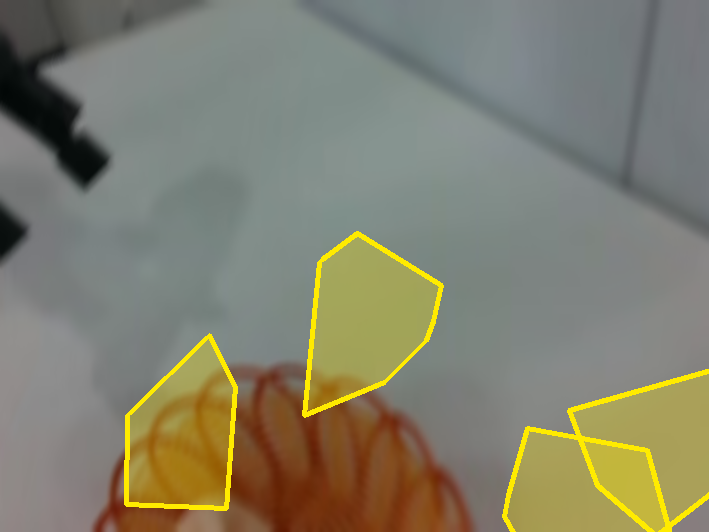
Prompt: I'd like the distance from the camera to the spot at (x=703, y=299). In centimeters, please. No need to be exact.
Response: ~49 centimetres

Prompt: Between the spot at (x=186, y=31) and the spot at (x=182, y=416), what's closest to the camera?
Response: the spot at (x=182, y=416)

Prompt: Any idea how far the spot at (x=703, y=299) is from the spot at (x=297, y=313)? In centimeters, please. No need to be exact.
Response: ~22 centimetres

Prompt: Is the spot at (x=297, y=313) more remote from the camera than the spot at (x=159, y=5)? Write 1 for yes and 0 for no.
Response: 0

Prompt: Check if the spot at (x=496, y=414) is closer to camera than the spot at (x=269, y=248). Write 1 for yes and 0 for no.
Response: 1

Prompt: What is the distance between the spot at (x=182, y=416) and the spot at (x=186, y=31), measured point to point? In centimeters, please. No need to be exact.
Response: ~44 centimetres

